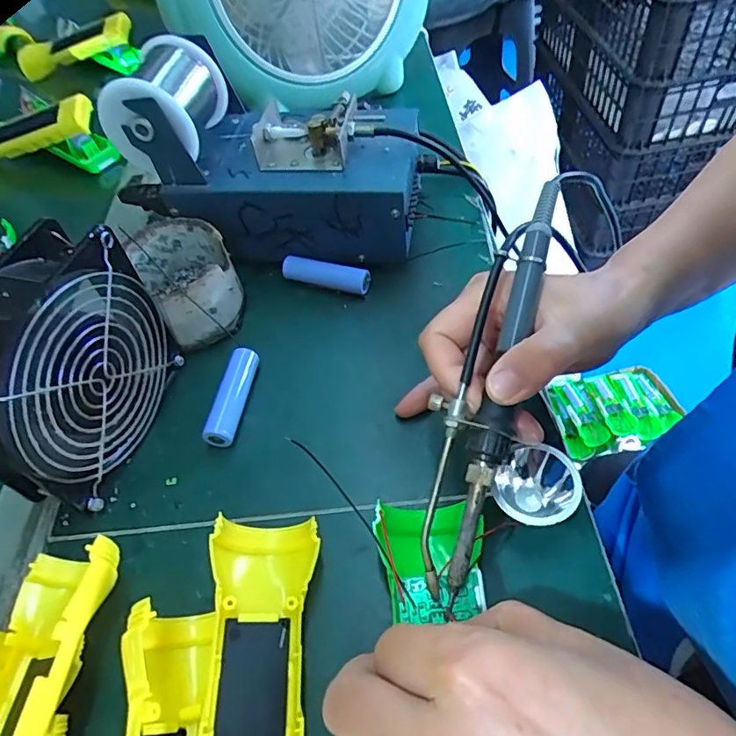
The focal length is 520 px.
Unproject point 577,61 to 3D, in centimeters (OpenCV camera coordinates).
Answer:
(48.1, -70.3, 119.6)

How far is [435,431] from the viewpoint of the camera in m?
0.312

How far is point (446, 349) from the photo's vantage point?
25.6 cm

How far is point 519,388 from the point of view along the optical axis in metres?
0.233

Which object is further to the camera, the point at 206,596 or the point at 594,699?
the point at 206,596

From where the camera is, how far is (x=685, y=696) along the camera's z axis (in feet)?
0.476

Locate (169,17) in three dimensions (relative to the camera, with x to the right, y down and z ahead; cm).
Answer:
(-19.4, -34.2, 50.8)

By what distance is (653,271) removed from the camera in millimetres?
276

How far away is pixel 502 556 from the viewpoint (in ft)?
0.866

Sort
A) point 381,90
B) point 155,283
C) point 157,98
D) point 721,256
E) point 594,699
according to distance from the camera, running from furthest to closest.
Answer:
point 381,90 → point 155,283 → point 157,98 → point 721,256 → point 594,699

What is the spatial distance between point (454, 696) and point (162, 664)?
161 millimetres

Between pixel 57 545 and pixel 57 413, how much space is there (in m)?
0.087

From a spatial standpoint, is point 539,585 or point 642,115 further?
point 642,115

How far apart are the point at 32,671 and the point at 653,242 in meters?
0.379

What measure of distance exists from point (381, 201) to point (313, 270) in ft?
0.246

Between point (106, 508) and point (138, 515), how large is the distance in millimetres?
21

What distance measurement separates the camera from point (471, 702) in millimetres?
142

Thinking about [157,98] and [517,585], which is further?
[157,98]

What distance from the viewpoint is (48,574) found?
263mm

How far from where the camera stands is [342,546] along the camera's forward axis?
275 mm

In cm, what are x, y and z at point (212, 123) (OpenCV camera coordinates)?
(-12.0, -19.0, 40.4)

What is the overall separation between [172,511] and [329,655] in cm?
12.2

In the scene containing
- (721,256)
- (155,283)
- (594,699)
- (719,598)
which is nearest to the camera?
(594,699)
